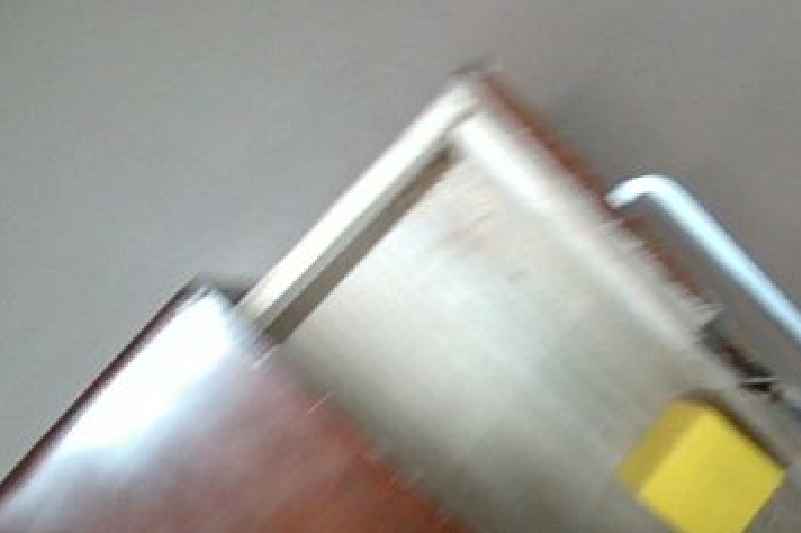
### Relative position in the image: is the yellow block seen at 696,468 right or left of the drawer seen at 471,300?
Right.

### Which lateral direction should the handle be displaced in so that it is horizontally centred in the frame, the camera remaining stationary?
Left.

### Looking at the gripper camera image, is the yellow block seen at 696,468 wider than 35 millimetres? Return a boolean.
True

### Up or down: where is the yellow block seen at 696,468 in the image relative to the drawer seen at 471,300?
Down.

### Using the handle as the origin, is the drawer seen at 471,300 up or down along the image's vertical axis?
Down.

